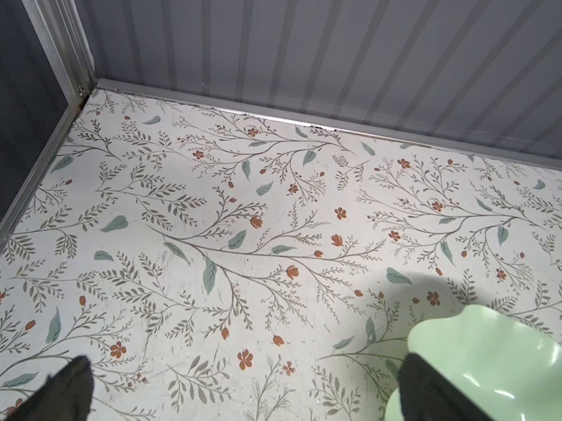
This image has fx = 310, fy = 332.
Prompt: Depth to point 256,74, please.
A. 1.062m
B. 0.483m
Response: B

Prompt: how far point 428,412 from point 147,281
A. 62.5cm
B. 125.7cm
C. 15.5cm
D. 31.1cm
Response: D

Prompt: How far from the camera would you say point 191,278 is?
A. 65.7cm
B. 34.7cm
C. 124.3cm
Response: B

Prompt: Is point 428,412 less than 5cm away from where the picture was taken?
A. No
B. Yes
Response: A

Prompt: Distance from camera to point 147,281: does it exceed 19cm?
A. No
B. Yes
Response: B

